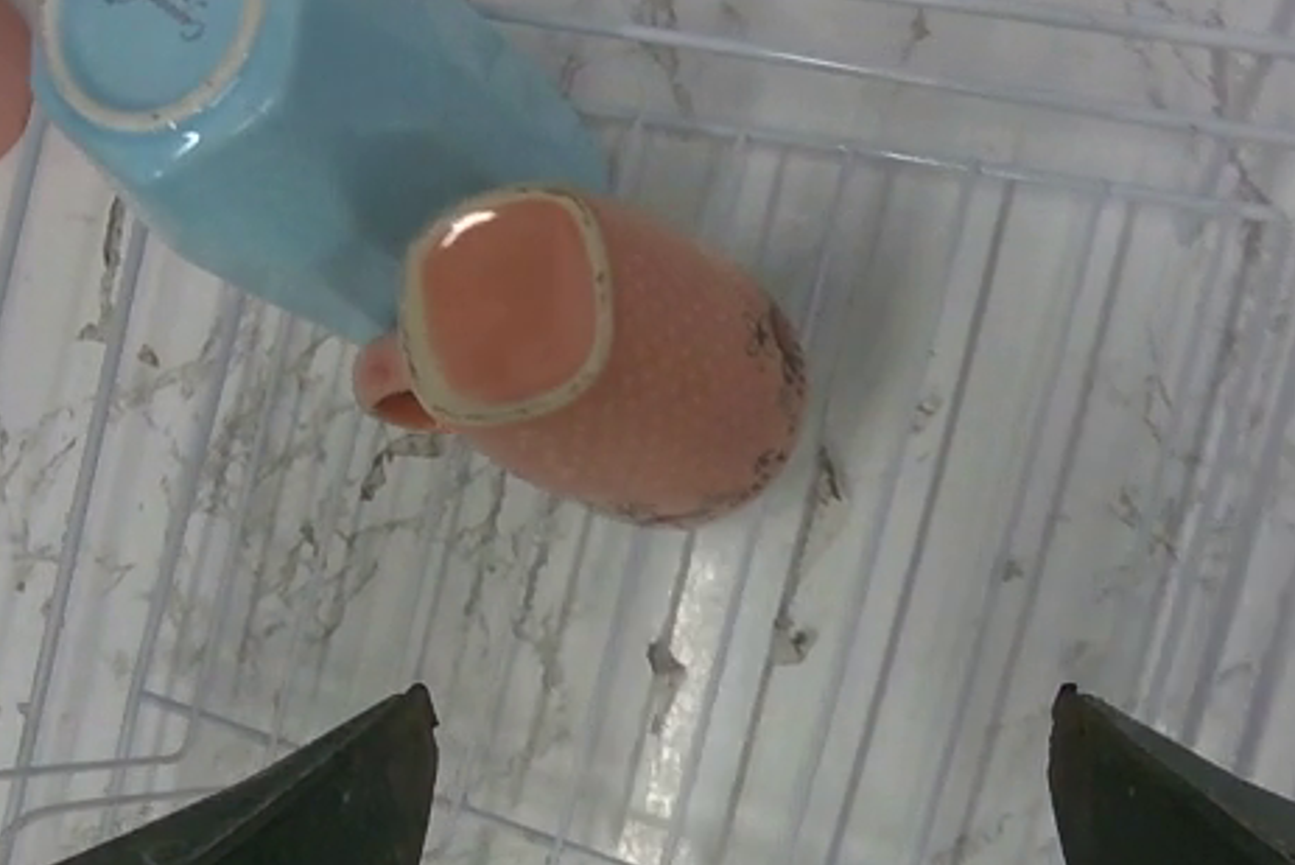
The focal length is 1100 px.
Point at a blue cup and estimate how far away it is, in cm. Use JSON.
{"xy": [264, 62], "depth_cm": 18.4}
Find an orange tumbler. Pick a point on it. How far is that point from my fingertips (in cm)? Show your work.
Where the fingertips would meet: at (739, 724), depth ≈ 14.9 cm
Orange tumbler: at (611, 359), depth ≈ 19.1 cm
Ahead = object depth − fingertip depth = 19.1 − 14.9 = 4.2 cm
Right of the fingertips ≈ -2.3 cm
Down from the fingertips ≈ -5.8 cm
Total distance = √(ahead² + right² + down²) = √(4.2² + (-2.3)² + (-5.8)²) = 7.5 cm
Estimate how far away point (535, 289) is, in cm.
19.3
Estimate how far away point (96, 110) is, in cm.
18.9
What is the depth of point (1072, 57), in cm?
27.6
